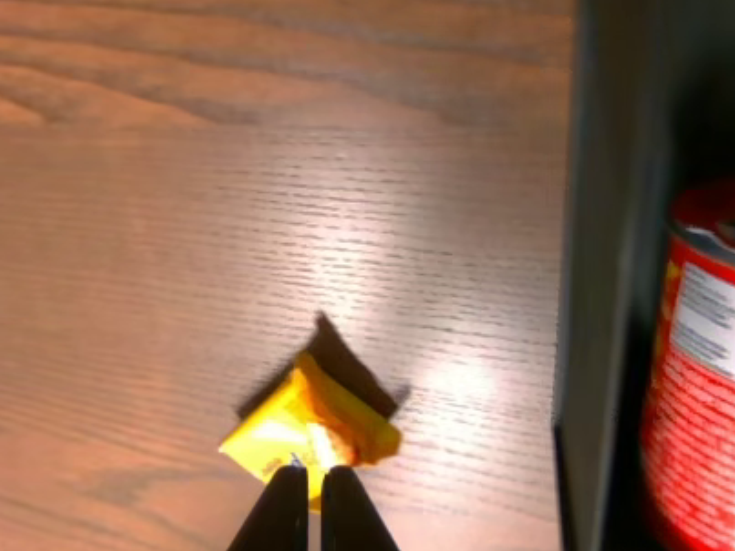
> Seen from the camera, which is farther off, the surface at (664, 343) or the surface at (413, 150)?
surface at (413, 150)
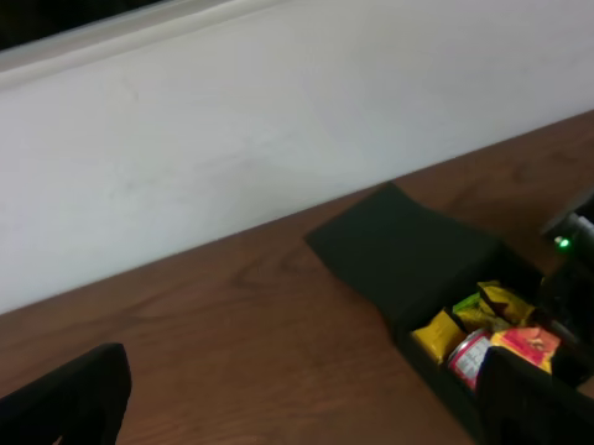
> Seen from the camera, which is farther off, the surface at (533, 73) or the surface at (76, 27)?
surface at (533, 73)
